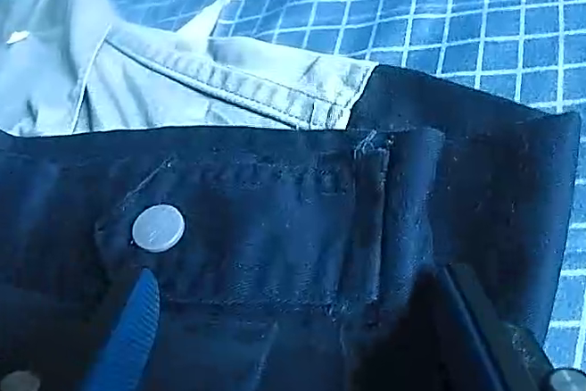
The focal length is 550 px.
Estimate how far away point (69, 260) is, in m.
0.156
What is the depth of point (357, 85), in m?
0.163
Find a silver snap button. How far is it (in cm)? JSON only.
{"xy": [158, 227], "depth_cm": 14.7}
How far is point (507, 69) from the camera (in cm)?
14.7
